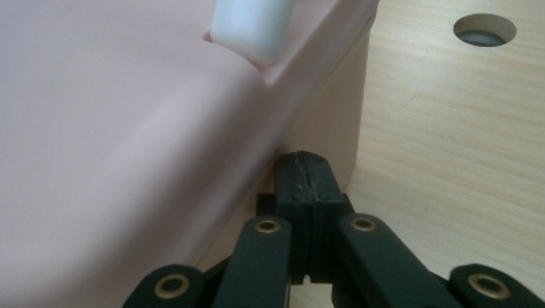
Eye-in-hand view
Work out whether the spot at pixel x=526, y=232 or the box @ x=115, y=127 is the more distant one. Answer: The spot at pixel x=526, y=232.
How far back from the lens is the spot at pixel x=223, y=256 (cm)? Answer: It's 9.3 centimetres away.
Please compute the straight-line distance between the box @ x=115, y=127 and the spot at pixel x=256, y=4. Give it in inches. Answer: roughly 1.9 inches
